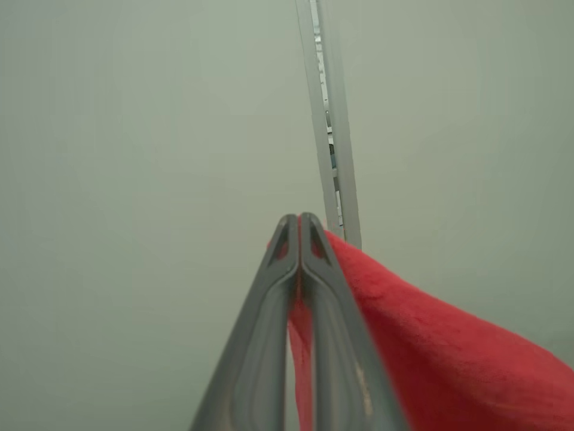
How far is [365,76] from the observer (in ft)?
1.97

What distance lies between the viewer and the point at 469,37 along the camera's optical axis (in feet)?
2.12

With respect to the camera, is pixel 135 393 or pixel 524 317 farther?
pixel 524 317

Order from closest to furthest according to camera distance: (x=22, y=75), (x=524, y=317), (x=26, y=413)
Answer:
(x=22, y=75) → (x=26, y=413) → (x=524, y=317)

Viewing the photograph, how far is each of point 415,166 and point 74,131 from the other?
687 mm

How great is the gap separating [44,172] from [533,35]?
0.96m

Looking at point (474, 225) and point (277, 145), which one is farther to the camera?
point (474, 225)

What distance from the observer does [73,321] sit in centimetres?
54.2

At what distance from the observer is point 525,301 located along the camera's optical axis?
26.30 inches

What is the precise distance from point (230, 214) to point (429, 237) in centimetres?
50.0

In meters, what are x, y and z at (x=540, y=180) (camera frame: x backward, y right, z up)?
(-0.621, 0.554, 0.076)

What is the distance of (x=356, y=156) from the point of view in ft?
2.08

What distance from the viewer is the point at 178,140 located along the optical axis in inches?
20.31

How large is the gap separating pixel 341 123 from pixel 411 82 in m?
0.19

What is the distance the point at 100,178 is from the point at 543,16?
912 millimetres

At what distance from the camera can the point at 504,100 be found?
65.2cm

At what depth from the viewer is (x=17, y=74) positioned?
0.42 metres

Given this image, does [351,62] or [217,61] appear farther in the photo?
[351,62]

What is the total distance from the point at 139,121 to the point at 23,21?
8.24 inches

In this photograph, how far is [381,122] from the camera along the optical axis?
63.4 centimetres

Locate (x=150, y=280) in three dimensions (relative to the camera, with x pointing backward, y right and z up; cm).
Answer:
(-56.9, -26.5, -12.7)

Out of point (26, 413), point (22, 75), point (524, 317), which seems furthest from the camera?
point (524, 317)

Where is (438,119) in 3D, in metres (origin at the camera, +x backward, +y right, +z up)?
(-0.671, 0.355, 0.225)
